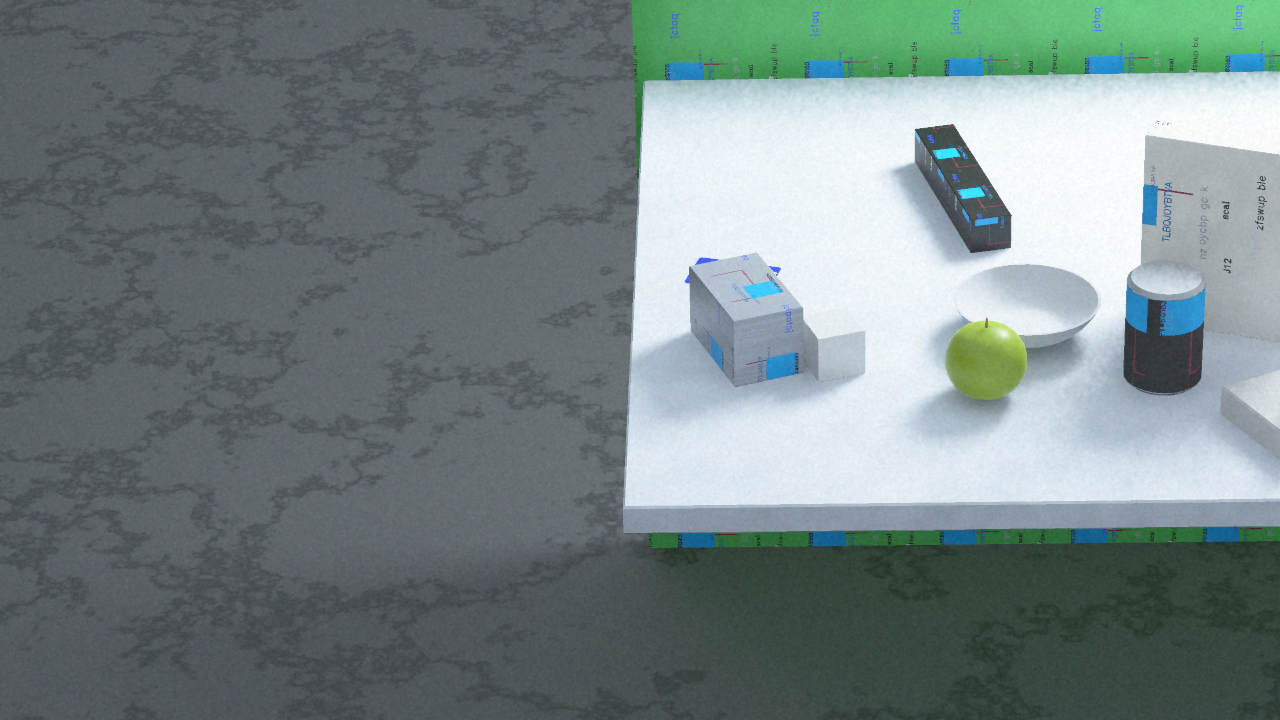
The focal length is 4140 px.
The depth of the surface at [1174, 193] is 3.97 m.
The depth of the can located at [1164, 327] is 3.88 m.
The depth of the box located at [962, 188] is 4.21 m.
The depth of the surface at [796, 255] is 4.18 m.
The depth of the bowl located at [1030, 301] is 4.07 m.
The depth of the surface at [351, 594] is 4.77 m.
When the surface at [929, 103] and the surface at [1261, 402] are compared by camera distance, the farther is the surface at [929, 103].
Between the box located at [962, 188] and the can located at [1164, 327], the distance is 0.40 m.
